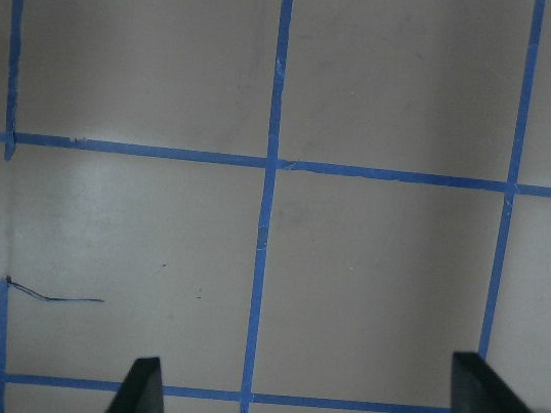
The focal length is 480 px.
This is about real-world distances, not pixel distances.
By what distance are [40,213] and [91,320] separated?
116mm

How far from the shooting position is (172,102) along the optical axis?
444mm

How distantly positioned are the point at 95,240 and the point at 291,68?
25.0 cm

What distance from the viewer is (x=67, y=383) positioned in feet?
1.58

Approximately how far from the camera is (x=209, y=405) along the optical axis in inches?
19.46

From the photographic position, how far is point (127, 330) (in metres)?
0.48

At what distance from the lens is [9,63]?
16.95 inches

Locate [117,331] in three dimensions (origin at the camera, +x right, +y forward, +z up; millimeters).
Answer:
(-158, 477, -125)

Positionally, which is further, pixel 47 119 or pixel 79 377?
pixel 79 377

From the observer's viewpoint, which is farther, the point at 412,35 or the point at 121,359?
the point at 121,359

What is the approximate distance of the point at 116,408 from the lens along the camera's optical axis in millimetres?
116

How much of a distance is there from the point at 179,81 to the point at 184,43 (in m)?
0.04

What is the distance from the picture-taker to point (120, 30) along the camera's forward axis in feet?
1.41

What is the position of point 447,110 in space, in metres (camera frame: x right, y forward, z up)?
(0.165, 0.459, 0.093)

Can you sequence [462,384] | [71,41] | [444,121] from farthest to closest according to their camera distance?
1. [444,121]
2. [71,41]
3. [462,384]

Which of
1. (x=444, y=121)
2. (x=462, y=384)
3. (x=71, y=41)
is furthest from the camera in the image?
(x=444, y=121)

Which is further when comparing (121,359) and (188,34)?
(121,359)

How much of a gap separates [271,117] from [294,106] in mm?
24

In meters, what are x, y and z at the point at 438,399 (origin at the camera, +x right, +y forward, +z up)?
(0.171, 0.507, -0.202)

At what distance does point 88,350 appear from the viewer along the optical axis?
47.8 centimetres

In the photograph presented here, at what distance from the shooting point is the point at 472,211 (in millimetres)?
476

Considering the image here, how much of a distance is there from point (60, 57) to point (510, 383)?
55.5 centimetres

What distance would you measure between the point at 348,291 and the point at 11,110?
36.7 centimetres
